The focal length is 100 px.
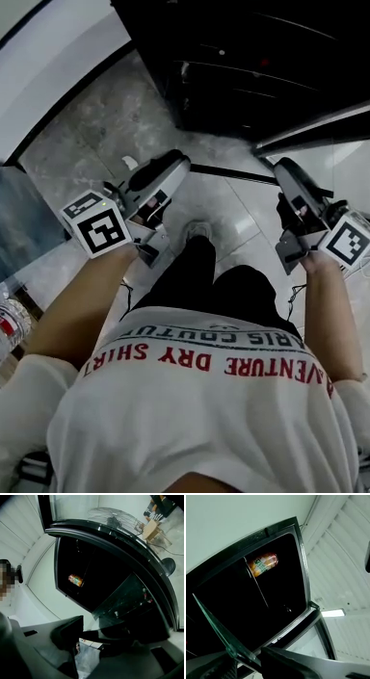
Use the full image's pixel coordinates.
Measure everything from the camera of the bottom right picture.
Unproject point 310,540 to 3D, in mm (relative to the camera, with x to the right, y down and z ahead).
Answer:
(712, -986, 2114)

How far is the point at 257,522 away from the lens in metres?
0.985

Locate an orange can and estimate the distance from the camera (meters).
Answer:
(263,564), 0.311 meters

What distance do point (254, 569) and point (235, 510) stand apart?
0.751 metres

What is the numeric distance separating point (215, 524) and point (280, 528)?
0.742m

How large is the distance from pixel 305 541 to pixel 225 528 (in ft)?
5.906

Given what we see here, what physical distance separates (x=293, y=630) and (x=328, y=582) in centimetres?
263.6

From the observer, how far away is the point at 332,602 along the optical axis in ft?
9.470

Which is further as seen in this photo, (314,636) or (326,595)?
(326,595)

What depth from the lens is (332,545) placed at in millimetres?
2002

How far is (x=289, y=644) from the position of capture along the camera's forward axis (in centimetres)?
33.4

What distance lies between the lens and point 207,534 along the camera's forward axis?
654mm

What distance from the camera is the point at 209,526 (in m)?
0.612

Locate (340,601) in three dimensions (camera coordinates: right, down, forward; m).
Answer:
(1.701, 0.341, 2.618)

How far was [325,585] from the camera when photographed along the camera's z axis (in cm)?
278.3

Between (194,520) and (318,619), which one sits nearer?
(318,619)

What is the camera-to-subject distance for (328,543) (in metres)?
2.044

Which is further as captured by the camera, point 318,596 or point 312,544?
point 318,596
